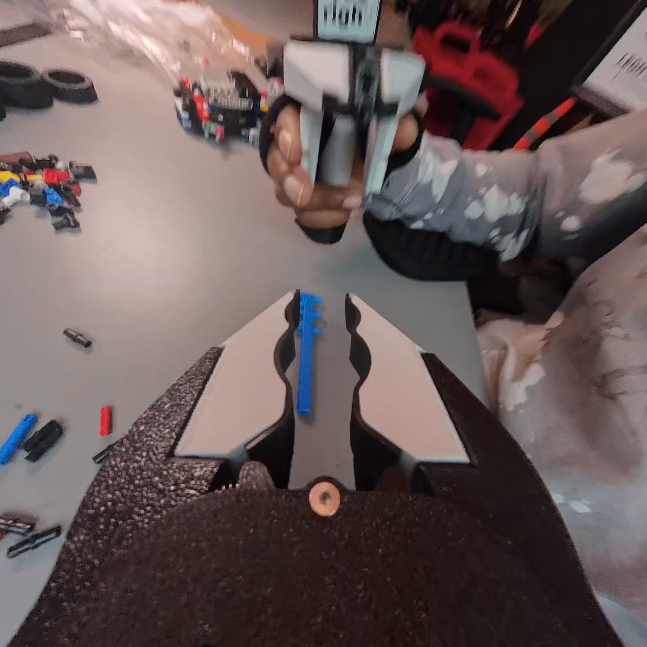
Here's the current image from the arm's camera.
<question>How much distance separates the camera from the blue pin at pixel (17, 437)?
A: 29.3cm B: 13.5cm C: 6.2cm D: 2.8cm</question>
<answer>B</answer>
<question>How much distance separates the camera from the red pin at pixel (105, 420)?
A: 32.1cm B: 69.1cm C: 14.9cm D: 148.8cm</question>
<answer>C</answer>
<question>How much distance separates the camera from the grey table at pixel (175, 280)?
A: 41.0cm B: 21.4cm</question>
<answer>B</answer>
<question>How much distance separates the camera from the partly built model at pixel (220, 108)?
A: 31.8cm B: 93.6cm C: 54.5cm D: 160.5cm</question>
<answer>A</answer>
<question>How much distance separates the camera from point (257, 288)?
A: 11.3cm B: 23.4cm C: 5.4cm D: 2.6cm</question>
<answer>B</answer>
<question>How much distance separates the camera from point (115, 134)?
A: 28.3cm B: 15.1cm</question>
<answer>A</answer>
